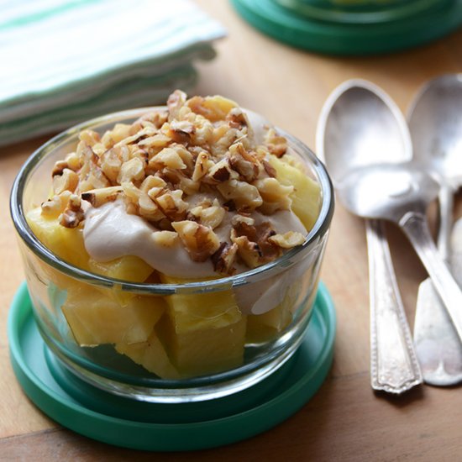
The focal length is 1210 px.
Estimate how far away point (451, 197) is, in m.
0.536
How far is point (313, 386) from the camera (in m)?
0.432
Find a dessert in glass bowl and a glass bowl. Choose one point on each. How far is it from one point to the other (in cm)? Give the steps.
Dessert in glass bowl: at (172, 247), depth ≈ 38.4 cm
Glass bowl: at (191, 347), depth ≈ 39.0 cm
Difference across the image ≈ 3.3 cm
Depth difference = 39.0 - 38.4 = 0.6 cm
Total distance = √(difference across the image² + depth difference²) = √(3.3² + 0.6²) = 3.4 cm
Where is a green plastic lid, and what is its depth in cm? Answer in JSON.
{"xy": [167, 417], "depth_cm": 41.4}
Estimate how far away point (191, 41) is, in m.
0.604
